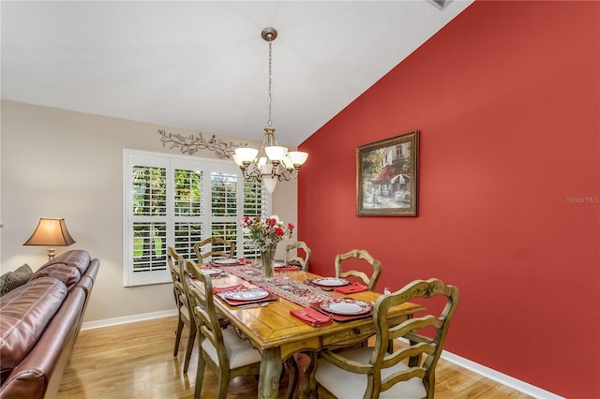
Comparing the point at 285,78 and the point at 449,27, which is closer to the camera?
the point at 449,27

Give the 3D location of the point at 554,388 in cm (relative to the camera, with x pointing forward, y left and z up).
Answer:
(215, -182, -135)

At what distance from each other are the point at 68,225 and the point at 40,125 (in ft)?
3.69

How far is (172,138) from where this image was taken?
13.2 ft

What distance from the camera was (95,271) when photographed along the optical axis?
2.64 meters

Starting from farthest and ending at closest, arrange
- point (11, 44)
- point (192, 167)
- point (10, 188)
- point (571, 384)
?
1. point (192, 167)
2. point (10, 188)
3. point (11, 44)
4. point (571, 384)

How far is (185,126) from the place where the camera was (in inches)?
160

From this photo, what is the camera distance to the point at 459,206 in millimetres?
2770

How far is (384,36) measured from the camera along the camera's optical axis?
2926 millimetres

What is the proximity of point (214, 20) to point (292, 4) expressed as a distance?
0.67 meters

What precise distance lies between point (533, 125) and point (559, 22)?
736 mm

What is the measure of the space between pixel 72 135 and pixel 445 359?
4.58 metres

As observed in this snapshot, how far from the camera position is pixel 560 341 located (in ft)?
6.99

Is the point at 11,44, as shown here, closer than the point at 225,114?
Yes

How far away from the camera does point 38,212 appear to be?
3.25 metres

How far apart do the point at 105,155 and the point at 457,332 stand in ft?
13.9

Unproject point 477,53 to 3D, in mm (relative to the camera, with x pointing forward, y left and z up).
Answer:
(2664, -1579, 1296)

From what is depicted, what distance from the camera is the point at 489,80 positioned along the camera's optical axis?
257 cm

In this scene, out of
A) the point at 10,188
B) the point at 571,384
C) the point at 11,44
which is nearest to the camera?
the point at 571,384

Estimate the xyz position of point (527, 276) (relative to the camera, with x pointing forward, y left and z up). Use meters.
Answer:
(2.31, -1.75, -0.60)

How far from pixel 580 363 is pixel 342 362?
71.8 inches

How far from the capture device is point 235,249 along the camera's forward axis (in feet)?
14.7

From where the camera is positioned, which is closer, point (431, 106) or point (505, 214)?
point (505, 214)
